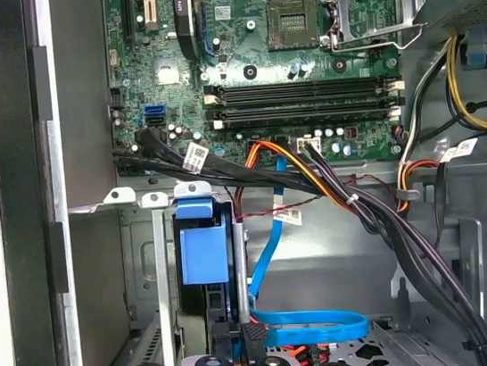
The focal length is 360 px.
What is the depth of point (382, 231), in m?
0.241
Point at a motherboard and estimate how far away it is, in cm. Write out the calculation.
Location: (225, 67)
Endpoints: (109, 73), (399, 73)
Size in the image = 399 - 109 = 290 px
Physical size ≈ 24.8 cm
Distance from the camera = focal length * physical size / size in the image = 360 * 24.8 / 290 = 30.8 cm
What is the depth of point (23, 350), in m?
0.154
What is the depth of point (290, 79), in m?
0.301
